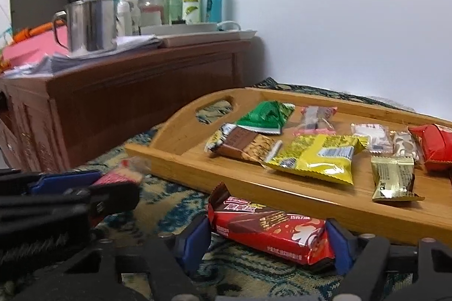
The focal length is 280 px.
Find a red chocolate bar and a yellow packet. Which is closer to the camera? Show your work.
Red chocolate bar: pixel (294, 237), depth ≈ 12.5 cm
Yellow packet: pixel (323, 157), depth ≈ 22.3 cm
Compare the depths: 12.5 < 22.3
Closer: red chocolate bar
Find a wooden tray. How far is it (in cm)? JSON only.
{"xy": [319, 199], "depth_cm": 17.4}
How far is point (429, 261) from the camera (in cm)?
7.0
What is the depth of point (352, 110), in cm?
38.3
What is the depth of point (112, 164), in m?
0.28
